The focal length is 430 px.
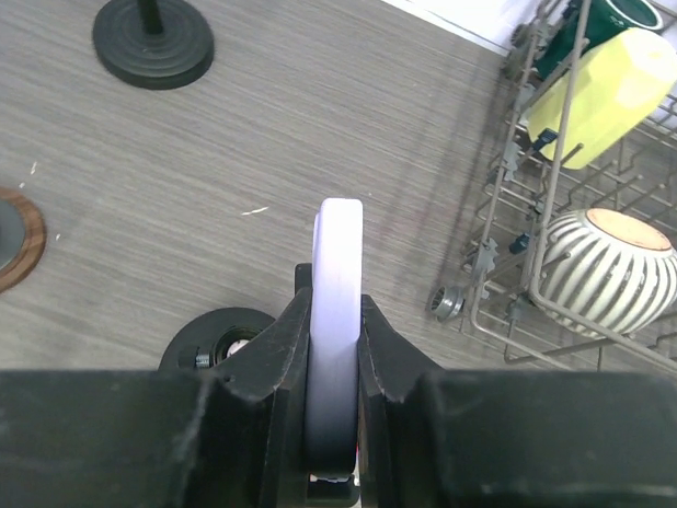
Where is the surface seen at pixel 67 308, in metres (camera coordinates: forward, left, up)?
(0.325, 0.206, -0.041)

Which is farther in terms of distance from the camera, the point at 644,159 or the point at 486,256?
the point at 644,159

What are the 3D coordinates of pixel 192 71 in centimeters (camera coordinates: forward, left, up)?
(41.1, 14.1, 17.5)

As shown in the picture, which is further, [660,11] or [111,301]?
[660,11]

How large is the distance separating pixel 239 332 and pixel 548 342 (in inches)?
10.31

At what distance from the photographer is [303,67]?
45.5 cm

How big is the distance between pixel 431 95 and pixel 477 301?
0.28 meters

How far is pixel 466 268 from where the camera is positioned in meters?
0.41

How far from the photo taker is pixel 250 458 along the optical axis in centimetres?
5.4

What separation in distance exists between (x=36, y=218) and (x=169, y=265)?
107mm

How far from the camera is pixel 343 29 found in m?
0.49

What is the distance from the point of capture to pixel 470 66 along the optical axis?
0.51 meters

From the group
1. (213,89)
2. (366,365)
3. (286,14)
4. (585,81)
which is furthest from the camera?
(286,14)

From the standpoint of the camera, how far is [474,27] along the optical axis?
21.89 inches

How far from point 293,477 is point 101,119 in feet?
1.32

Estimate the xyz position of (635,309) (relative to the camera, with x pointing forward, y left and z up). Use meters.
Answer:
(0.289, -0.204, -0.038)

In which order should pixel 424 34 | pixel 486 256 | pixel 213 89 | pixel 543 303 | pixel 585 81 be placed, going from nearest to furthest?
pixel 543 303, pixel 486 256, pixel 585 81, pixel 213 89, pixel 424 34

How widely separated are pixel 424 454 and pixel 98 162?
0.41 metres

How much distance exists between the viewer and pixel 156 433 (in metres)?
0.03

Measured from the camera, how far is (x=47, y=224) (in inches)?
13.49

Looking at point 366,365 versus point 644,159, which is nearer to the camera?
point 366,365

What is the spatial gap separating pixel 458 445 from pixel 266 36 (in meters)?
0.50

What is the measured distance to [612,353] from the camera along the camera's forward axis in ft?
1.36
